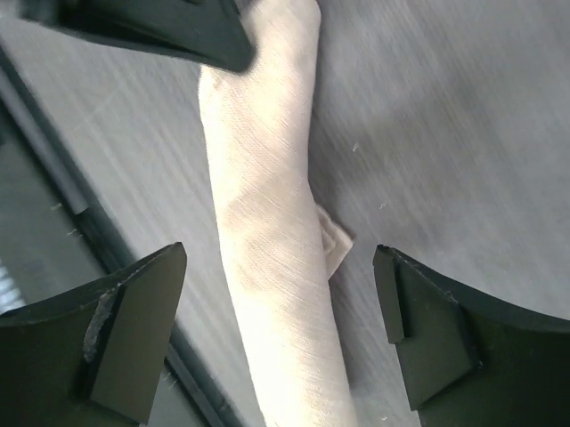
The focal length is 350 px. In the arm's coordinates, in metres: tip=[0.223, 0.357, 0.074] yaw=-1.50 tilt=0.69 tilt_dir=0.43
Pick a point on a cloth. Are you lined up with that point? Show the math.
Cloth: at (276, 235)
Spot straight below the gripper: (295, 237)
Offset right in the image ~ -0.009 m
Offset up in the image ~ 0.002 m
Image right, in the arm's axes = (cos(yaw), sin(yaw)) = (cos(-1.50), sin(-1.50)) = (0.071, -0.997)
Image up, in the arm's axes = (-sin(yaw), cos(yaw)) = (0.997, 0.071)
Move = offset right * image right + offset up * image up = -0.009 * (0.071, -0.997) + 0.002 * (0.997, 0.071) = (0.001, 0.009) m
Goal = tip + move = (0.223, 0.357) + (0.001, 0.009) = (0.224, 0.366) m
Length of the move = sqrt(0.001**2 + 0.009**2) = 0.009 m
Lined up (within 0.02 m)? 0.009 < 0.02, so yes
